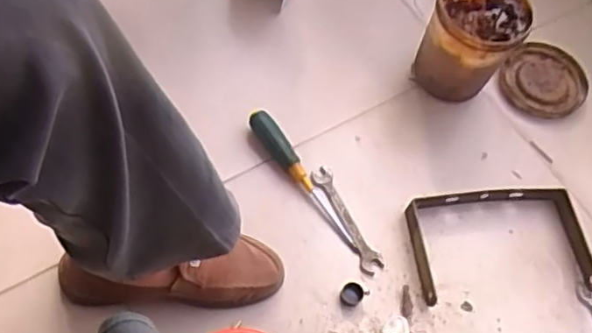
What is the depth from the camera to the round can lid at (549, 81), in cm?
93.9
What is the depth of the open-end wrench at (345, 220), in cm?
83.2
